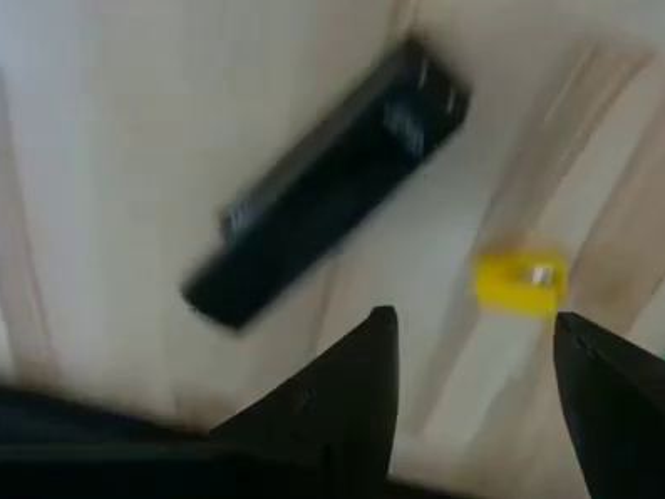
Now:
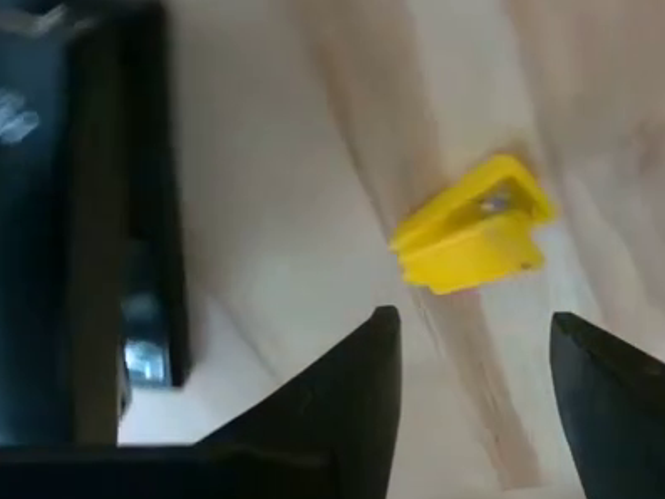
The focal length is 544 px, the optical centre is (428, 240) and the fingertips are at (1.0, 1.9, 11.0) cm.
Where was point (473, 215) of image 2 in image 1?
[529, 277]
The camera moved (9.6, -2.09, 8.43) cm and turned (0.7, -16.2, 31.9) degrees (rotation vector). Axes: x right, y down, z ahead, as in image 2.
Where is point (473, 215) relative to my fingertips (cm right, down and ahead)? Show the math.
Same point in image 1: (529, 277)
Lens distortion: small
Without the rotation = (529, 277) rotated by (-0.7, 16.2, -31.9) degrees = (700, 178)
Shift in x = 700 − 473 = 227 px
Pixels from centre = 700 − 428 = 272 px
Depth = (focal length × move right − pixels from centre × move ahead) ÷ shift = (544 × 9.6 − 272 × 8.43) ÷ 227 = (5222.4 − 2292.96) ÷ 227 = 2929.44 ÷ 227 = 12.9 cm
Right of the camera = (x − centre x) × depth ÷ focal length = (473 − 428) × 12.9 ÷ 544 = 1.1 cm
Down from the camera = (y − centre y) × depth ÷ focal length = (215 − 240) × 12.9 ÷ 544 = -0.6 cm
From the fingertips = (right, down, depth) − fingertips = (1.1, -0.6, 12.9) − (1.0, 1.9, 11.0) = (0.1, -2.5, 1.9) cm
Would the fingertips close on that exact spot? no
